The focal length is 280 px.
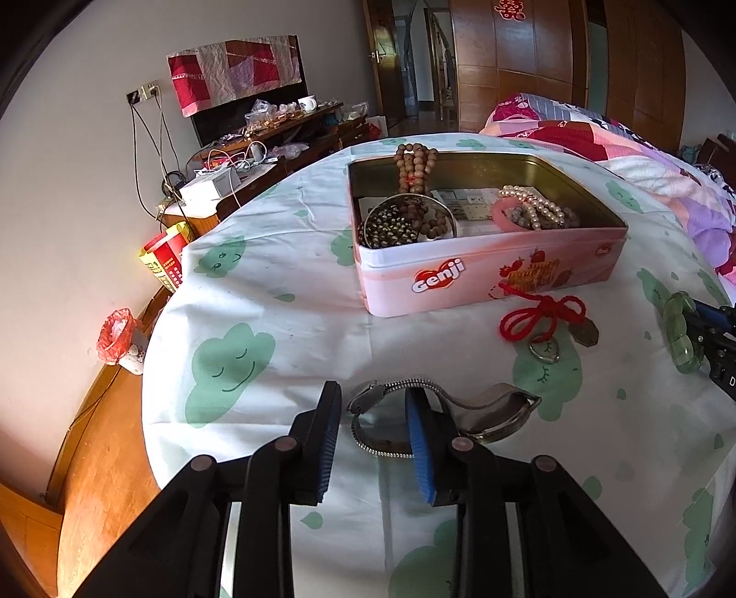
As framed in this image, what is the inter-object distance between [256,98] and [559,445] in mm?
1770

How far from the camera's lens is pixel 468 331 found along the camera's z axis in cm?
15.3

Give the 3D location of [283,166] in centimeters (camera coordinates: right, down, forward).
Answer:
(-40.6, -69.8, 114.1)

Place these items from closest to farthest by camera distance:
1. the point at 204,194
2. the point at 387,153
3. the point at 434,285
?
the point at 434,285 < the point at 387,153 < the point at 204,194

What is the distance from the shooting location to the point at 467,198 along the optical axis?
0.251m

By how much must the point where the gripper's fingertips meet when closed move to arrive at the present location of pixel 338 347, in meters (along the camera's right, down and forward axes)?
(-0.017, -0.018, 0.021)

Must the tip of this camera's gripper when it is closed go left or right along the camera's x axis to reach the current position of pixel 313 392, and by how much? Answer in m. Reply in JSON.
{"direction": "left", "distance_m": 0.027}

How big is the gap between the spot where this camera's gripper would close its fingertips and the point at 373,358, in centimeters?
2.1

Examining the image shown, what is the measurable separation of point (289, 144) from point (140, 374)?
1.381 meters

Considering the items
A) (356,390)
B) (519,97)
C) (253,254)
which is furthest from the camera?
(519,97)

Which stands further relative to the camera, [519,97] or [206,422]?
[519,97]

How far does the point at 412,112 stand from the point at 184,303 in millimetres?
4337

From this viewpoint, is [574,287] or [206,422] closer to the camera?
[206,422]

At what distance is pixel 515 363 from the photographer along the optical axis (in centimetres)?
13.6

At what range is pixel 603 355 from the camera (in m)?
0.127

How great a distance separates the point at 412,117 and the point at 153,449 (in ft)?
14.378

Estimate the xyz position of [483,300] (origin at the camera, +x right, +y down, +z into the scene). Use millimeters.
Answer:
(69, -10, 164)

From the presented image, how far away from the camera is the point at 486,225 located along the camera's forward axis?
0.718 feet

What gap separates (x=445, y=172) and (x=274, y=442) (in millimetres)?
270

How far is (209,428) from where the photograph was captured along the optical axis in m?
0.117

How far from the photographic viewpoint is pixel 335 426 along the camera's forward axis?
0.099 meters

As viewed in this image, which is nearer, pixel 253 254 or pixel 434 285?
pixel 434 285

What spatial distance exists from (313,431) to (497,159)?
0.288 metres

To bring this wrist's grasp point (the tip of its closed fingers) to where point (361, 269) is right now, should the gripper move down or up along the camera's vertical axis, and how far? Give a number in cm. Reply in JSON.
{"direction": "up", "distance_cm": 5.9}

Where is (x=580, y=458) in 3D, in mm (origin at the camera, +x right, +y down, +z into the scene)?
(97, 66, 92)

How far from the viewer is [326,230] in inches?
9.27

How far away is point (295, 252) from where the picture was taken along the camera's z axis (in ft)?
0.706
